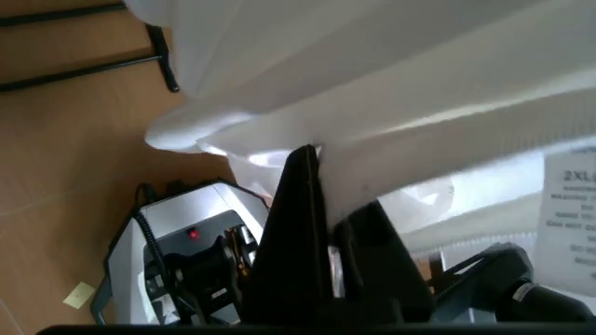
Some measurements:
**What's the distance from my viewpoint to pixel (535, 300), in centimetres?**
The camera is 36.0 centimetres from pixel (535, 300).

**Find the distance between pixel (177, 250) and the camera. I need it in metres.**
The camera is 0.854 metres from pixel (177, 250).

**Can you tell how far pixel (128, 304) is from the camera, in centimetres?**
76.9 centimetres, roughly.

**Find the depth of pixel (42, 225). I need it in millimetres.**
That's 903 millimetres.

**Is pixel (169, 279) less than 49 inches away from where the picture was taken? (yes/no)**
Yes.

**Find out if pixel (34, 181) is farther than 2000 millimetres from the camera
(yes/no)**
No.

